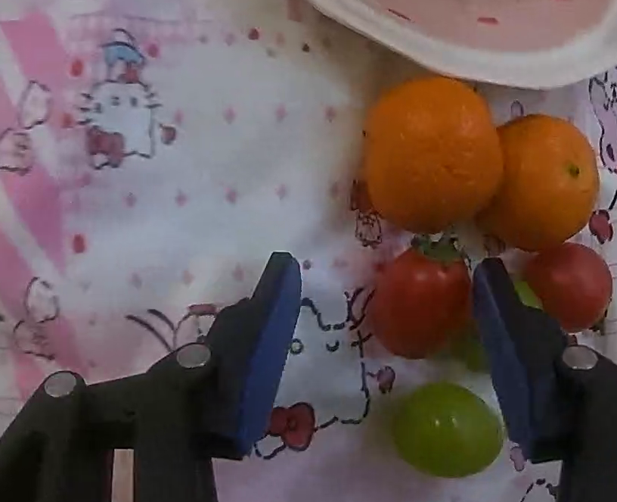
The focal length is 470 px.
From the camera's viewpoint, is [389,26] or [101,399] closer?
[101,399]

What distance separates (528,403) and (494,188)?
0.07 meters

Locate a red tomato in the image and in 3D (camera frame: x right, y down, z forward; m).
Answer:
(418, 308), at (0.029, 0.016, 0.123)

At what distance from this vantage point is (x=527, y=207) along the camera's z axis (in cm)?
12.9

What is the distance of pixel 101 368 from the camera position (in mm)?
128

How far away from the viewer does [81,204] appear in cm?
12.4

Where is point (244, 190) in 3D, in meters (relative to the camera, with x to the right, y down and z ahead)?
(-0.019, -0.017, 0.135)

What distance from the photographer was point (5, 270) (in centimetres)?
11.9

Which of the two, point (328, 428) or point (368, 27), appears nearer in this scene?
point (368, 27)

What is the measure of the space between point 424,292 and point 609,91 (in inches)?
5.16

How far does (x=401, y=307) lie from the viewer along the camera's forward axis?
0.407 feet

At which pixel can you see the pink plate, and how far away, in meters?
(533,27), 0.147 meters

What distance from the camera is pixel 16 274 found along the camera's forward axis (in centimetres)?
12.0

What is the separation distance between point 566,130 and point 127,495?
18.6 centimetres

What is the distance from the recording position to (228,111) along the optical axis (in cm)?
13.2

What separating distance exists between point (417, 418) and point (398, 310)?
0.04 meters

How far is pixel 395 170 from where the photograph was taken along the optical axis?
11.9cm

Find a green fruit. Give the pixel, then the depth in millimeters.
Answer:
[447,429], 127 millimeters

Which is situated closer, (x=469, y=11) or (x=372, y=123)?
(x=372, y=123)

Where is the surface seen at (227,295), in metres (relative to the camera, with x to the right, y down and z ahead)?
(-0.024, 0.013, 0.135)
